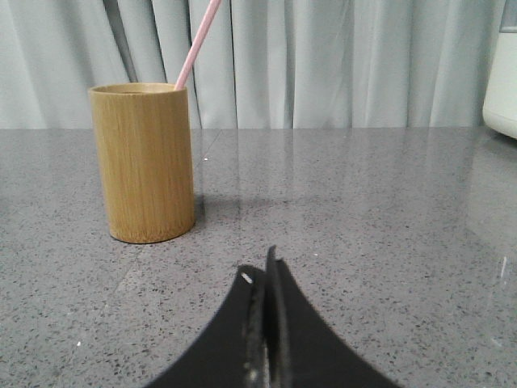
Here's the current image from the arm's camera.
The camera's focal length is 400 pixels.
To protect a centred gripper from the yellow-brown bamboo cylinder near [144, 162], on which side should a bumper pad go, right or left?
left
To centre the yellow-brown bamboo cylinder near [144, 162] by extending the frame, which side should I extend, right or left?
left
